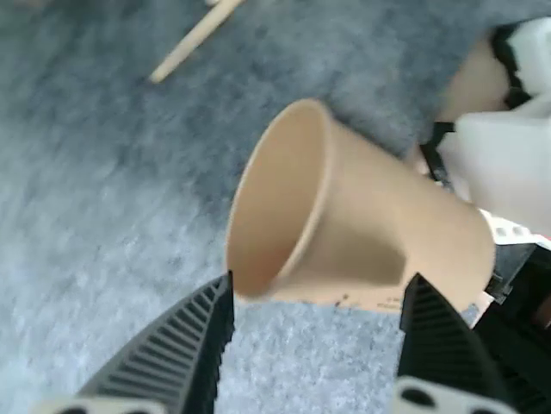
Prompt: Can you tell me whether the surface at (204,322) or the surface at (160,25) is closer to the camera?
Response: the surface at (204,322)

Prompt: The surface at (195,180) — depth?
Response: 18.0 centimetres

Prompt: How much further away from here is the surface at (27,283) than the surface at (77,65)?
Response: 3.0 centimetres

Prompt: How far is the surface at (9,286) from me, looking through this camera?
Response: 18.4 centimetres

